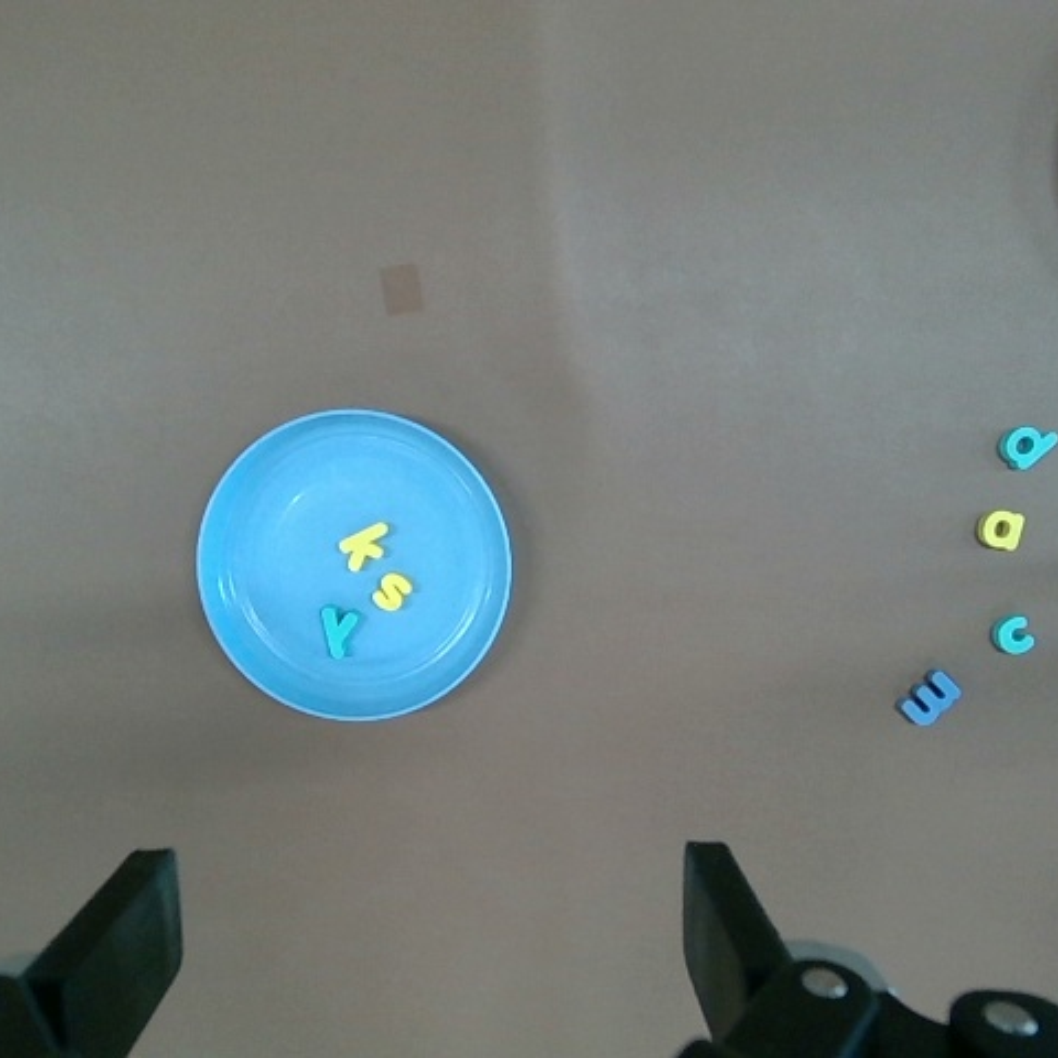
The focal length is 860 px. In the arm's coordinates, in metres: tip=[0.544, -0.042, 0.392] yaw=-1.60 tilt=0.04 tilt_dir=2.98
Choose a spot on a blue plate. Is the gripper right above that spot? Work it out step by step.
Blue plate: pixel (441, 552)
Spot straight below the gripper: (477, 557)
Gap right in the image ≈ -0.023 m
Gap up in the image ≈ 0.003 m
Image right, in the arm's axes = (cos(yaw), sin(yaw)) = (cos(-1.60), sin(-1.60)) = (-0.029, -1.000)
Image up, in the arm's axes = (-sin(yaw), cos(yaw)) = (1.000, -0.029)
Move = gap right × image right + gap up × image up = -0.023 × (-0.029, -1.000) + 0.003 × (1.000, -0.029) = (0.004, 0.023) m
Goal = tip + move = (0.544, -0.042) + (0.004, 0.023) = (0.548, -0.019) m
Distance to move = √(0.004² + 0.023²) = 0.023 m
Lined up (within 0.02 m)? 0.023 ≥ 0.02, so no
